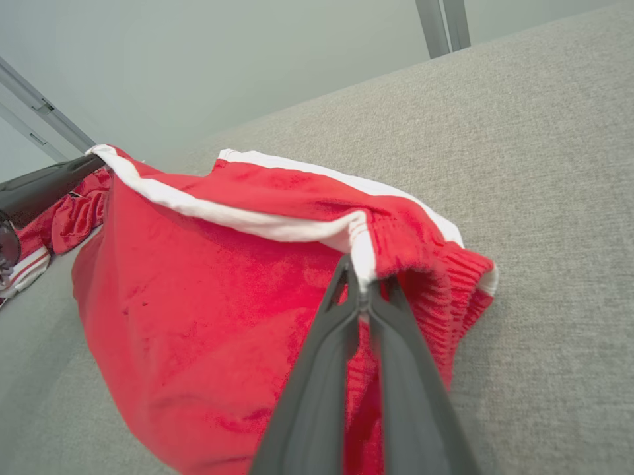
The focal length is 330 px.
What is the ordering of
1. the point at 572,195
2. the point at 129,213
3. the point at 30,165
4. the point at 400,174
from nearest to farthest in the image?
the point at 572,195 < the point at 400,174 < the point at 129,213 < the point at 30,165

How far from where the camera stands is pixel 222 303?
18.3cm

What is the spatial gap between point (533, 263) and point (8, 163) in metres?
1.071

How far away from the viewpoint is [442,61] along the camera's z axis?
1.001 feet

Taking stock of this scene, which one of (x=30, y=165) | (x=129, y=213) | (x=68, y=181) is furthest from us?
(x=30, y=165)

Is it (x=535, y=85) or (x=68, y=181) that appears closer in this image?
(x=535, y=85)

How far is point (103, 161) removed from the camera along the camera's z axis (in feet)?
0.920

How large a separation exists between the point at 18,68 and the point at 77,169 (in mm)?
902

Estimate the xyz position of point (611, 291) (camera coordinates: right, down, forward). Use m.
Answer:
(0.116, 0.021, 0.114)

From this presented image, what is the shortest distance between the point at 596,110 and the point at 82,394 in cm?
38.7

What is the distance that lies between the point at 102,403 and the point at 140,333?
3.05 inches

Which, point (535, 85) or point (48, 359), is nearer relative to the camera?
point (535, 85)

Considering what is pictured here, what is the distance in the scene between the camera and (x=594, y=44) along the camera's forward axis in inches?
8.24

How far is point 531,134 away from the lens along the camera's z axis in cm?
18.0

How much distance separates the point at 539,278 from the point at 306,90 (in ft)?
2.212

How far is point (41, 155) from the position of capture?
2.847ft

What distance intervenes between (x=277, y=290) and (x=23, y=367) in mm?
306

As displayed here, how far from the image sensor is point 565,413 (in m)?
0.102

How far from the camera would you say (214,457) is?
15.4cm

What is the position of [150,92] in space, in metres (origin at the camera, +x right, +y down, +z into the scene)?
(-0.403, -0.352, 0.822)

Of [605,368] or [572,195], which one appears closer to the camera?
[605,368]

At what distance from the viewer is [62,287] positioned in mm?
374

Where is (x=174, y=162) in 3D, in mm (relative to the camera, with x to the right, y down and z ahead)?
(-192, -101, 459)
